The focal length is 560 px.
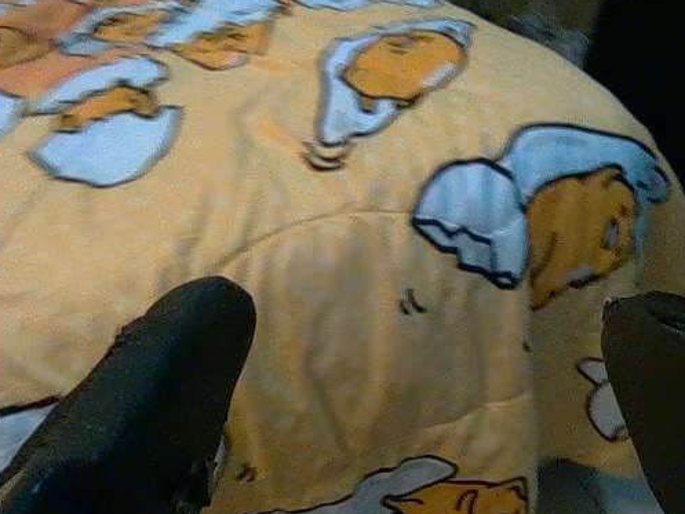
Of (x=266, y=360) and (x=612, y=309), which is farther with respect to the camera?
(x=266, y=360)

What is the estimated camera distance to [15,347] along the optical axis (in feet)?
1.252

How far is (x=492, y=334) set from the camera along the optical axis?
1.498ft

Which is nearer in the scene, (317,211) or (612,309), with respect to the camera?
(612,309)

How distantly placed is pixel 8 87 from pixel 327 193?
424mm

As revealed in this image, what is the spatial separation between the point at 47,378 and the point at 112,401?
14.16 inches

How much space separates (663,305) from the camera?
0.083 metres

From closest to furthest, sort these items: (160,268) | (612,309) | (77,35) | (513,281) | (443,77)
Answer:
(612,309)
(160,268)
(513,281)
(443,77)
(77,35)

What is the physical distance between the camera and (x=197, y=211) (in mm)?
423

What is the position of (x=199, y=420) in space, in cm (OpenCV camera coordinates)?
(-2.0, 2.3, 7.9)

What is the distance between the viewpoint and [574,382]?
1.804 feet

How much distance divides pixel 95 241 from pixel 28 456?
1.261 feet

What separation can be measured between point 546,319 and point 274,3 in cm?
52.8

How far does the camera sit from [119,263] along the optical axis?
15.74 inches

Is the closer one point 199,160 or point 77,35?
point 199,160

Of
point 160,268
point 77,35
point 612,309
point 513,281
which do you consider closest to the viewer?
point 612,309

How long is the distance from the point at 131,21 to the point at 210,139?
40.7cm

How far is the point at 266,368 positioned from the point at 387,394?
3.91 inches

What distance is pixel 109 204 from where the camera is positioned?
0.442 metres

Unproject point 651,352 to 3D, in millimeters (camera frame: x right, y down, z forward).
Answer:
(46, 14, 81)

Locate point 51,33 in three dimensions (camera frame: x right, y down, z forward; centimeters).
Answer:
(-37.8, -29.1, 76.8)

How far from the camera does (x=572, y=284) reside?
0.485m

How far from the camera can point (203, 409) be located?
8.0 centimetres
